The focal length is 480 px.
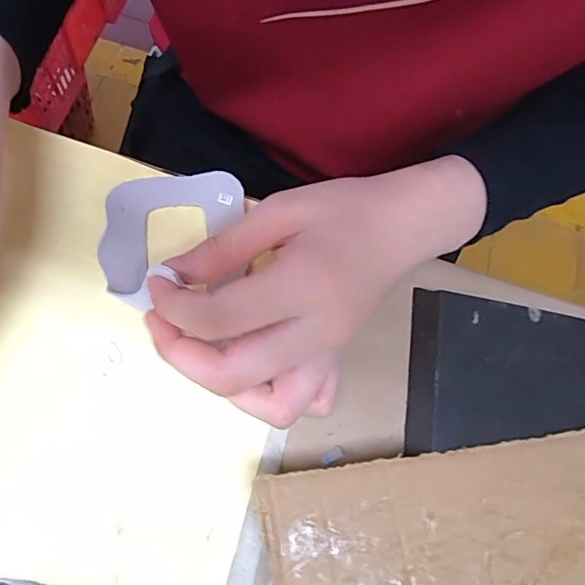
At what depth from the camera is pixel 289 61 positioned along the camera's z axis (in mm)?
272

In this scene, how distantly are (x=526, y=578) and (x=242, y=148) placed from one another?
320 mm

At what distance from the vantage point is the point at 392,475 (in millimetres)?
216

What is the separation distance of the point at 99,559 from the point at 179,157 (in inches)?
11.89

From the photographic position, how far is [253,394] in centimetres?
19.3

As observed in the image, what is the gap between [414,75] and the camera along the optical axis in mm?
249

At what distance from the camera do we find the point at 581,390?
0.243m

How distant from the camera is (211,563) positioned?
0.709 feet

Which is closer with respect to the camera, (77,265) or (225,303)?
(225,303)

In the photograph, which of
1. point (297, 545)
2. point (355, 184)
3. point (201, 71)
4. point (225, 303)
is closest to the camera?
point (225, 303)

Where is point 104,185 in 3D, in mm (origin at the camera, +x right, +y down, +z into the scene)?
(-105, -59, 248)

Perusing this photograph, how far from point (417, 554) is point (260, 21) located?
268 mm

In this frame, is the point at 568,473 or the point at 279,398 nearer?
the point at 279,398

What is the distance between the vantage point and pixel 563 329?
0.812 feet

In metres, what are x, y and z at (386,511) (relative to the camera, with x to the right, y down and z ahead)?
(0.035, 0.088, 0.212)

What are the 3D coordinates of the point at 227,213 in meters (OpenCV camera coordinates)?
(-0.037, -0.043, 0.252)

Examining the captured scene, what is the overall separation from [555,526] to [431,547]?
53 mm

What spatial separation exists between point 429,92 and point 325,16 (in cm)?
6.7

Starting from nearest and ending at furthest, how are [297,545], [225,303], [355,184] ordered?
[225,303], [297,545], [355,184]

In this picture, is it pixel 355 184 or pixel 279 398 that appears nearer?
pixel 279 398

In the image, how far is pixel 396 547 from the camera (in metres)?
0.208

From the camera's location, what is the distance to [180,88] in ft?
1.214

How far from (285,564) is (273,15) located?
0.867 ft
